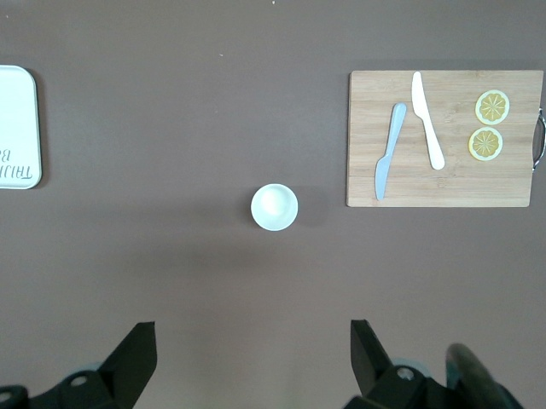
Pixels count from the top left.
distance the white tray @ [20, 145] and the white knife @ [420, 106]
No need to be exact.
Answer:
roughly 73 centimetres
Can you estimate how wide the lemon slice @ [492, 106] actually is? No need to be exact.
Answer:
roughly 6 centimetres
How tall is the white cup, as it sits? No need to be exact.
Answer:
roughly 7 centimetres
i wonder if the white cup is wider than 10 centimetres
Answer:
no
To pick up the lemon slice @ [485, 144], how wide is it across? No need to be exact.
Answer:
roughly 6 centimetres
